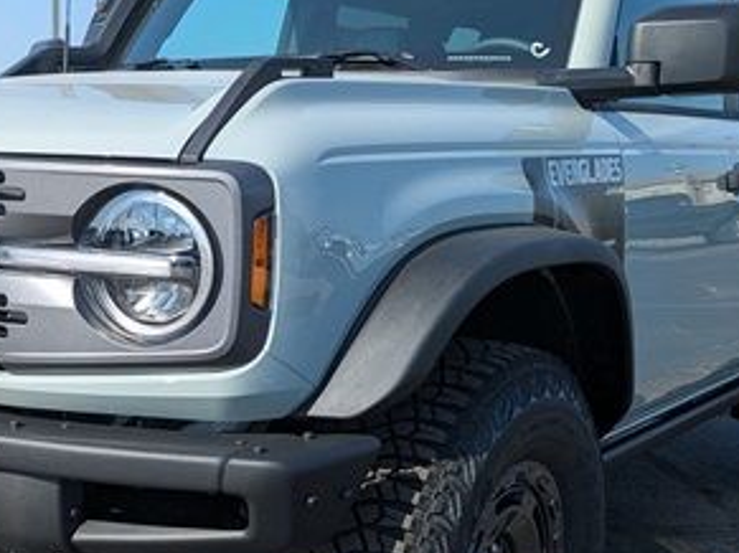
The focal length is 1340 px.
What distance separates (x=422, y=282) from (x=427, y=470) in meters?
0.35

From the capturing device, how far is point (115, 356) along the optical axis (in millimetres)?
2244

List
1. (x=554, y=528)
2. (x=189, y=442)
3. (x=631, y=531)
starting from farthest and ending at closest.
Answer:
(x=631, y=531) → (x=554, y=528) → (x=189, y=442)

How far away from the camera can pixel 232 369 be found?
2199mm

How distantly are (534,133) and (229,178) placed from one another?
1066 mm

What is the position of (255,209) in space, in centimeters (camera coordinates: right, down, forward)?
(-19, -11, 217)

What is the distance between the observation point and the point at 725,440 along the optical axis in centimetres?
648

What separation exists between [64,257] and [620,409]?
162 cm

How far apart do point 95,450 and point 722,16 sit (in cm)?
176

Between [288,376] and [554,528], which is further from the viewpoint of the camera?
[554,528]

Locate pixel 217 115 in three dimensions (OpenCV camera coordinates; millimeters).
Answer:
(-259, -273, 2267)

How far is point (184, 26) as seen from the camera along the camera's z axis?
411cm

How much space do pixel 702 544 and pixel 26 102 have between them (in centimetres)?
312

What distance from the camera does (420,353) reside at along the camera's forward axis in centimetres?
232

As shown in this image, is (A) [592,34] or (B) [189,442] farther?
(A) [592,34]

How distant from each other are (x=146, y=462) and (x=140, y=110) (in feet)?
2.17

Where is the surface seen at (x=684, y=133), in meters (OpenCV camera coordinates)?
(0.87, -0.40, 3.83)

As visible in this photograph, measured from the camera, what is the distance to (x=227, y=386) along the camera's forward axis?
2.20 m

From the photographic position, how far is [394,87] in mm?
2722

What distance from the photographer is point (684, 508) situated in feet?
17.0

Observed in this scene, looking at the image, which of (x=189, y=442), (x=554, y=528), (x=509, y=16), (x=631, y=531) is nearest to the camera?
(x=189, y=442)

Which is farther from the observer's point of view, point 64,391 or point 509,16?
point 509,16

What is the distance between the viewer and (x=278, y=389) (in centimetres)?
224
